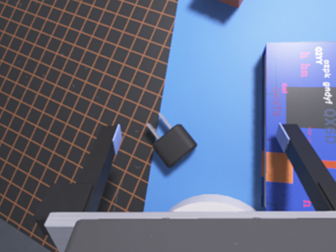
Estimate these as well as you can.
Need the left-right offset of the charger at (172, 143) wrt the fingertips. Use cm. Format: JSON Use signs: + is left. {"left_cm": 1.8}
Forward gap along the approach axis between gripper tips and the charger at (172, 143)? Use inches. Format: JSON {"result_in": 0.6}
